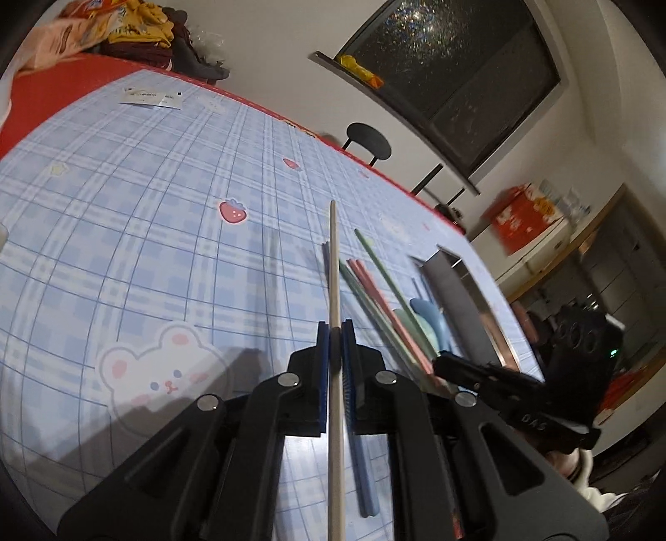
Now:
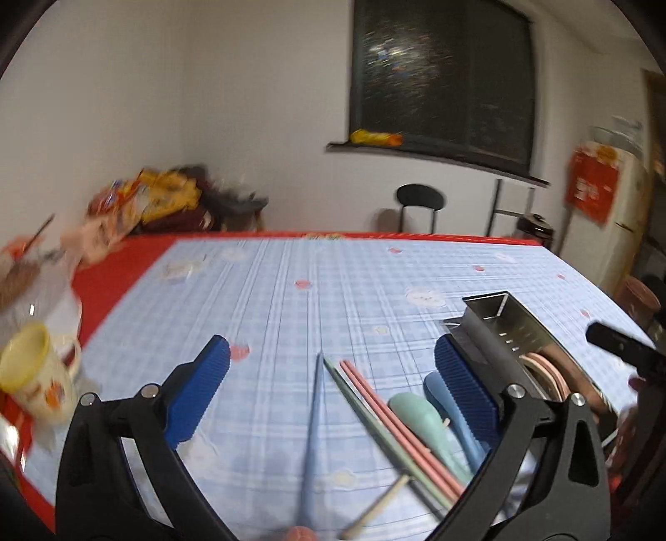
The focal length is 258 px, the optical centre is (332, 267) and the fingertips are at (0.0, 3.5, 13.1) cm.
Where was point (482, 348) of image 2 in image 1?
[442, 294]
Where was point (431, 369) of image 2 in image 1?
[414, 296]
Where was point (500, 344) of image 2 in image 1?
[469, 299]
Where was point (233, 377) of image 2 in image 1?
[231, 240]
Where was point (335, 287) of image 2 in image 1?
[321, 181]
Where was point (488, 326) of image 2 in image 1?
[458, 279]
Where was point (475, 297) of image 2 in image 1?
[444, 250]
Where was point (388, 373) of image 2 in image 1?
[384, 287]
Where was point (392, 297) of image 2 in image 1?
[371, 215]
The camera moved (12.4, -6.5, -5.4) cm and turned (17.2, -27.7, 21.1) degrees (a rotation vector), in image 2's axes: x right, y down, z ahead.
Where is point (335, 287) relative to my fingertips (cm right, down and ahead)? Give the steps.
In image 1: (321, 181)
Lens distortion: small
Corrected for the turn = (321, 181) rotated by (-17.2, 27.7, -21.1) degrees = (431, 244)
Disparity in x = 431 - 335 = 96 px
Pixels from centre = 431 - 332 = 99 px
Depth = (focal length * move right - pixels from centre * move ahead) / disparity = (258 * 12.4 - 99 * (-5.4)) / 96 = (3199.2 - (-534.6)) / 96 = 3733.8 / 96 = 38.9 cm
Right of the camera = (x - centre x) * depth / focal length = (335 - 332) * 38.9 / 258 = 0.5 cm
Down from the camera = (y - centre y) * depth / focal length = (287 - 267) * 38.9 / 258 = 3.0 cm
From the fingertips = (right, down, depth) - fingertips = (0.5, 3.0, 38.9) - (0.0, 3.5, 13.1) = (0.5, -0.5, 25.8) cm
Would the fingertips close on that exact spot? no
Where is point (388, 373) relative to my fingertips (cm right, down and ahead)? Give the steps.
In image 1: (384, 287)
Lens distortion: small
Corrected for the turn = (384, 287) rotated by (-17.2, 27.7, -21.1) degrees = (573, 329)
Disparity in x = 573 - 388 = 185 px
Pixels from centre = 573 - 332 = 241 px
Depth = (focal length * move right - pixels from centre * move ahead) / disparity = (258 * 12.4 - 241 * (-5.4)) / 185 = (3199.2 - (-1301.4)) / 185 = 4500.6 / 185 = 24.3 cm
Right of the camera: about 5.7 cm
Down from the camera: about 10.9 cm
From the fingertips = (right, down, depth) - fingertips = (5.7, 10.9, 24.3) - (0.0, 3.5, 13.1) = (5.7, 7.4, 11.2) cm
Would the fingertips close on that exact spot? no
